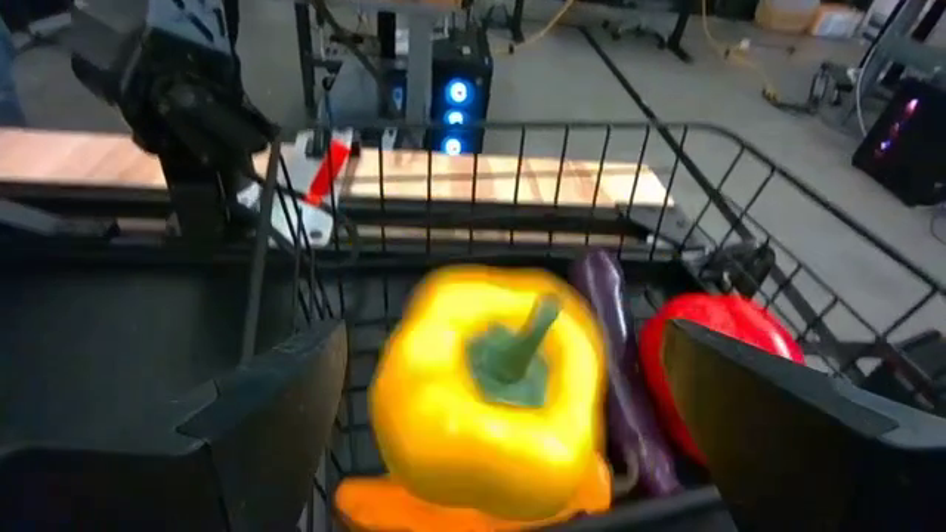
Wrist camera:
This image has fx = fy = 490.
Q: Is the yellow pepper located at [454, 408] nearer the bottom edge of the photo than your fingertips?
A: yes
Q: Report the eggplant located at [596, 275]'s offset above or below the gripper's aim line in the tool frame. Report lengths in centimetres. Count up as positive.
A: -6.0
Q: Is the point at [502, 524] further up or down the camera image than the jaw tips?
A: down
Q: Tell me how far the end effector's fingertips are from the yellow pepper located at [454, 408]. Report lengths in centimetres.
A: 7.9
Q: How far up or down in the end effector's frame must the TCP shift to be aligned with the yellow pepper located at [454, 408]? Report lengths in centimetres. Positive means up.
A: -5.6
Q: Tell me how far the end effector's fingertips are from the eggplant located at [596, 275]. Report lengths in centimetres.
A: 21.3
